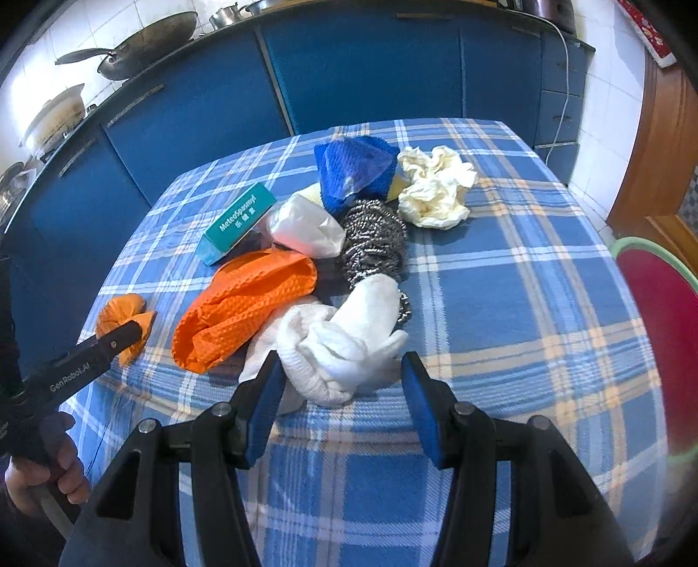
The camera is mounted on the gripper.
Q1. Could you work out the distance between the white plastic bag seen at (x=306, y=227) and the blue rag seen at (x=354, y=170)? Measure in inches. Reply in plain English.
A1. The segment joining the white plastic bag seen at (x=306, y=227) and the blue rag seen at (x=354, y=170) has a length of 2.3 in.

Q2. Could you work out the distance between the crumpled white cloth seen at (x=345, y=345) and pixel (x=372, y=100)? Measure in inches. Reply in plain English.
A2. The segment joining the crumpled white cloth seen at (x=345, y=345) and pixel (x=372, y=100) has a length of 23.8 in.

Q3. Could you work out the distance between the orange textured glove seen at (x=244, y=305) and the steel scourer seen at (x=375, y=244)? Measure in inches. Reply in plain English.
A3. The segment joining the orange textured glove seen at (x=244, y=305) and the steel scourer seen at (x=375, y=244) has a length of 2.9 in.

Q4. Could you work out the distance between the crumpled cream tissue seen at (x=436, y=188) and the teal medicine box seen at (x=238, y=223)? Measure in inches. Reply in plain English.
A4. The segment joining the crumpled cream tissue seen at (x=436, y=188) and the teal medicine box seen at (x=238, y=223) has a length of 4.9 in.

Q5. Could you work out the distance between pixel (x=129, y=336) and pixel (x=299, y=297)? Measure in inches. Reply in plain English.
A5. The segment joining pixel (x=129, y=336) and pixel (x=299, y=297) has a length of 6.2 in.

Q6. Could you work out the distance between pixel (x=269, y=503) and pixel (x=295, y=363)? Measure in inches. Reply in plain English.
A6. The segment joining pixel (x=269, y=503) and pixel (x=295, y=363) has a length of 3.0 in.

